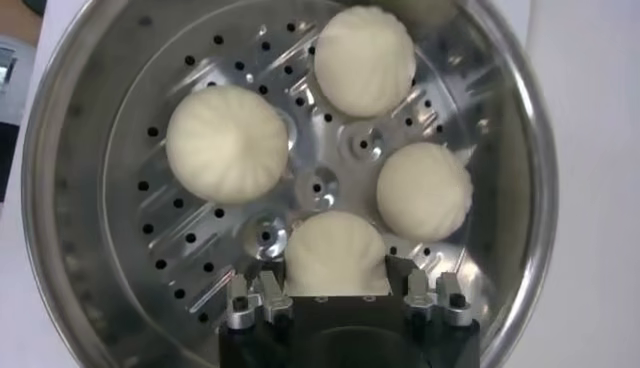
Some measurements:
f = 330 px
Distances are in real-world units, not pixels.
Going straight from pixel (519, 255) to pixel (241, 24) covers 24.8 centimeters.
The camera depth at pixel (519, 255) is 21.7 centimeters.
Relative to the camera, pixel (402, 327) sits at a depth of 14.3 centimeters.
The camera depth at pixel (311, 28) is 24.8 centimeters.
